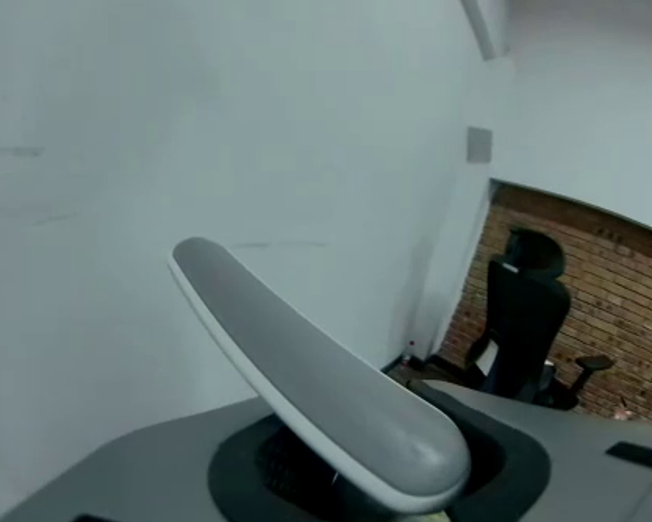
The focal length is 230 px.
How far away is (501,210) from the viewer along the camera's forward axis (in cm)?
124.2

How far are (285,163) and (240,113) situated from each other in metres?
0.140

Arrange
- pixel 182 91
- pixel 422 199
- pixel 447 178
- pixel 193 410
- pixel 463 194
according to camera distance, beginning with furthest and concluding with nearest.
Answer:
1. pixel 463 194
2. pixel 447 178
3. pixel 422 199
4. pixel 193 410
5. pixel 182 91

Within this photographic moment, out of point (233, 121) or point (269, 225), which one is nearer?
point (233, 121)

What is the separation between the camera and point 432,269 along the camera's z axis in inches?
54.39

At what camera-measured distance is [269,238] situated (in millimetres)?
550

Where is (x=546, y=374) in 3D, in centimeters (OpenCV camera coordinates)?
(89.4, 47.9, 65.7)

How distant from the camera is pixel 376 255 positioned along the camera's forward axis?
2.885ft

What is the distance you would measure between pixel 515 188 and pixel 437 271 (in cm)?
75.1

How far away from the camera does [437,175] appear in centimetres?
99.8

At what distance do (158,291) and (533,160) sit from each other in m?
1.682

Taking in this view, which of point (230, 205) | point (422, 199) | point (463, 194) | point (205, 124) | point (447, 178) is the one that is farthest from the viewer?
point (463, 194)

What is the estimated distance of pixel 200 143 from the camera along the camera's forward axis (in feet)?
1.246

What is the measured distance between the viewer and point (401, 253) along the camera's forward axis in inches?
40.17

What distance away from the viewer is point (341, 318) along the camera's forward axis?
867 mm

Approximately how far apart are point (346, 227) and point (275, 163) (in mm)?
298

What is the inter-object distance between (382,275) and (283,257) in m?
0.510

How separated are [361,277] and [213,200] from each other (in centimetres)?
57.9

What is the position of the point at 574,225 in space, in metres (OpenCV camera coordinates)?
(1.425, -0.226, 0.913)

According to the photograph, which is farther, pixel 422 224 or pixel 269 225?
pixel 422 224

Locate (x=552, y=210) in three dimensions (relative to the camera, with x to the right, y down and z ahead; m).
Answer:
(1.329, -0.325, 1.003)

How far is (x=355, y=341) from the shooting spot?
3.301ft

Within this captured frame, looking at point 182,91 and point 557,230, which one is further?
point 557,230
